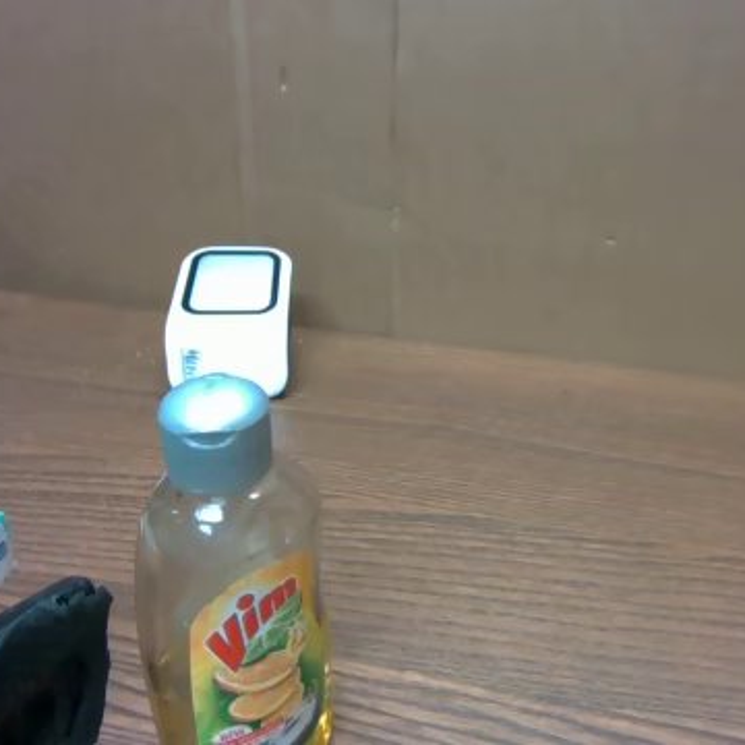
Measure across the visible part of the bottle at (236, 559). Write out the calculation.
Real span ≈ 5.5 cm
Opposite edges: (137, 559), (317, 559)
Apparent span = 317 − 137 = 180 px
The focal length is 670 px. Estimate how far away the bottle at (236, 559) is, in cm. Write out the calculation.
Distance = focal length × real span ÷ apparent span = 670 × 5.5 ÷ 180 = 20.5 cm
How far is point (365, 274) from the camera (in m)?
0.64
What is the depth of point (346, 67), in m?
0.56
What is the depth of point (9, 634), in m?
0.07
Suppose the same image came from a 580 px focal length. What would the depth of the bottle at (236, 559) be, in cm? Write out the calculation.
Distance = focal length × real span ÷ apparent span = 580 × 5.5 ÷ 180 = 17.7 cm
